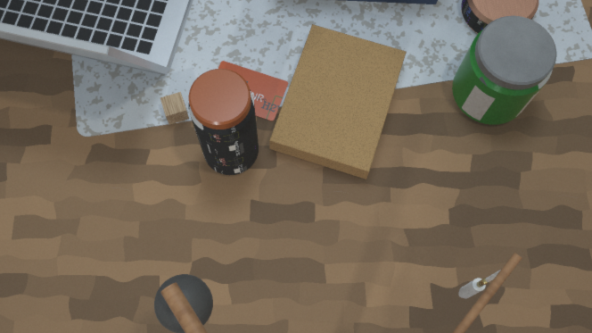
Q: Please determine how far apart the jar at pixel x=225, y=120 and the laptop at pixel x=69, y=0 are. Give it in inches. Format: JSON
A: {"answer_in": 12.9}
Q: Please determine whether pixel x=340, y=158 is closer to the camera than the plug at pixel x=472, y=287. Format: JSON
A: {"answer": false}
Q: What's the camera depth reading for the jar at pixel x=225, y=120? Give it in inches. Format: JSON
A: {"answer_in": 23.7}
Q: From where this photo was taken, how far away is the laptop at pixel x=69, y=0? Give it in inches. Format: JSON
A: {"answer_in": 31.2}
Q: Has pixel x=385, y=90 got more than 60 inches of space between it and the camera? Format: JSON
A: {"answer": false}
